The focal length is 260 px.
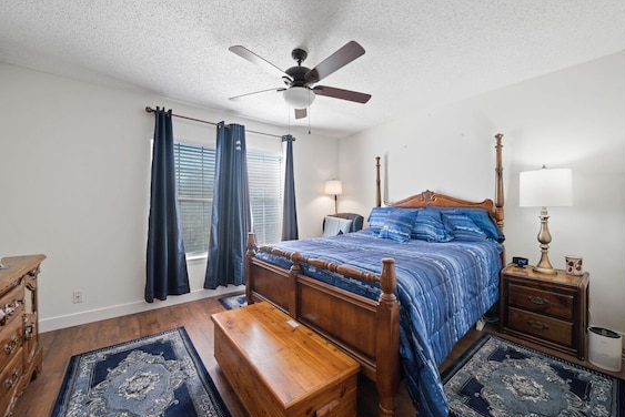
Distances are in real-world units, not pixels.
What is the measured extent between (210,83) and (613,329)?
4480mm

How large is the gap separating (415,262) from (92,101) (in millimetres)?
3561

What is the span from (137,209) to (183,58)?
178cm

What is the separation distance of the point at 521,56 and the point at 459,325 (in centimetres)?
235

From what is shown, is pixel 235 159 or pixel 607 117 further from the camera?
pixel 235 159

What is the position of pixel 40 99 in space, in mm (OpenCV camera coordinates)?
(-2655, -1071, 2504)

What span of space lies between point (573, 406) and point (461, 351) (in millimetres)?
686

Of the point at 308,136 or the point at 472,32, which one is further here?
the point at 308,136

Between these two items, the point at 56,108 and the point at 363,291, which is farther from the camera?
the point at 56,108

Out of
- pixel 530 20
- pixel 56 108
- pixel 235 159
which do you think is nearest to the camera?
pixel 530 20

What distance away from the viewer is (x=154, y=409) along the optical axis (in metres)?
1.61

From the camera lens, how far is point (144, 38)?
2.00m

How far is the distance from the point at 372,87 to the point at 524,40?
131 centimetres

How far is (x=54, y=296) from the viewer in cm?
260

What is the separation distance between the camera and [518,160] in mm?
2816

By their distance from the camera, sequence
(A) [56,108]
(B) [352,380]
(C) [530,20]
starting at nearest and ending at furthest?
(B) [352,380]
(C) [530,20]
(A) [56,108]

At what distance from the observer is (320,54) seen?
2.23 meters

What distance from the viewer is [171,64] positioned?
239 cm

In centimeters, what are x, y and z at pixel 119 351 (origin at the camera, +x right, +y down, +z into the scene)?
(-164, 121, 223)

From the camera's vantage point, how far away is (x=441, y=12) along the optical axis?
5.76 feet

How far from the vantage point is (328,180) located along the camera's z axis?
4.96 metres

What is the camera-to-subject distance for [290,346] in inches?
63.5

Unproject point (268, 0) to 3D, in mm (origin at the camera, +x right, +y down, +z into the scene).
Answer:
(-285, -1332, 1637)
